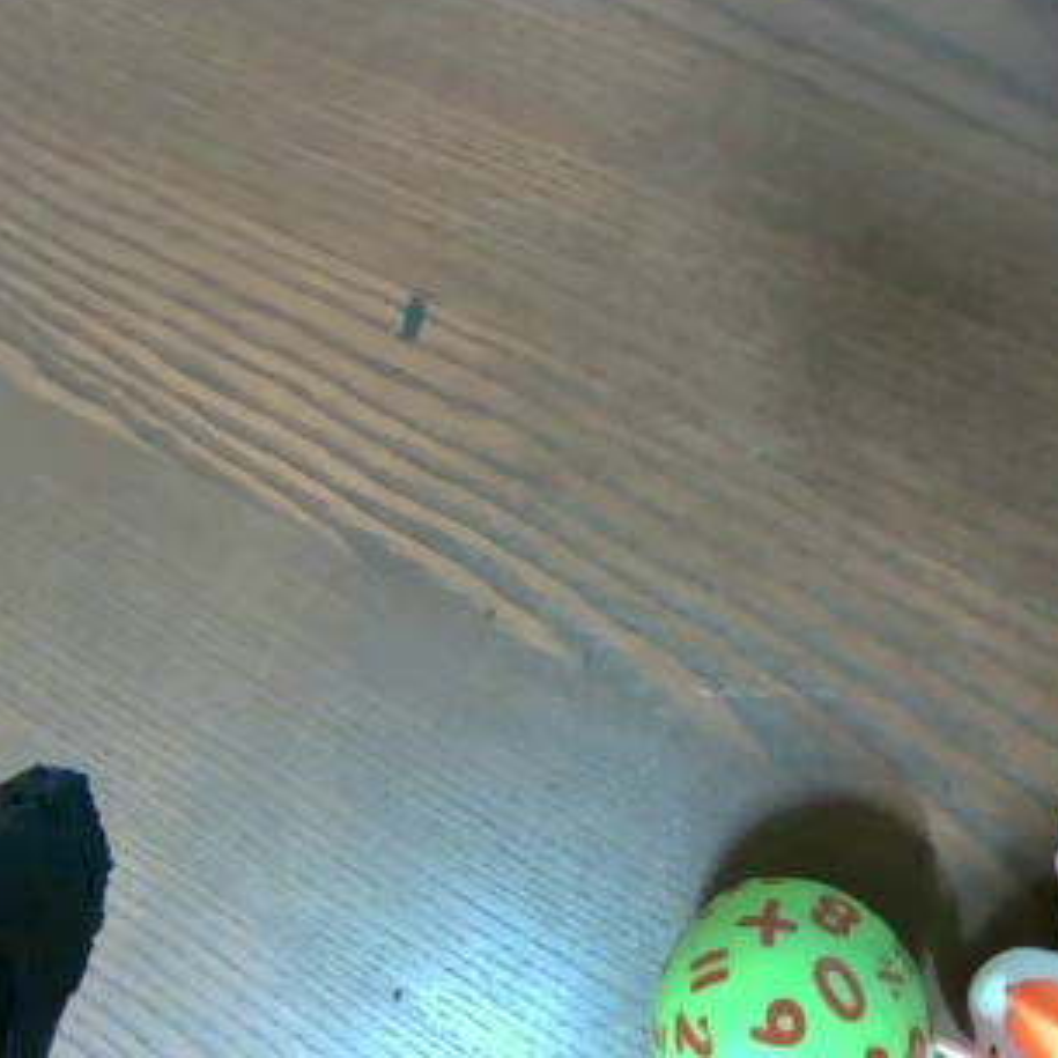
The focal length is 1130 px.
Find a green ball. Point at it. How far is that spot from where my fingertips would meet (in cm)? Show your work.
Where the fingertips would meet: at (604, 835), depth: about 9.5 cm
Green ball: at (789, 976), depth: about 25.2 cm
Ahead = object depth - fingertip depth = 25.2 - 9.5 = 15.7 cm
Right of the fingertips: about 4.0 cm
Down from the fingertips: about 8.8 cm
Straight-line distance = sqrt(ahead^2 + right^2 + down^2) = sqrt(15.7^2 + 4.0^2 + 8.8^2) = 18.4 cm
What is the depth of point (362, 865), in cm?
32.4
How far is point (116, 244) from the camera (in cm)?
37.6
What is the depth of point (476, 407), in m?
0.35
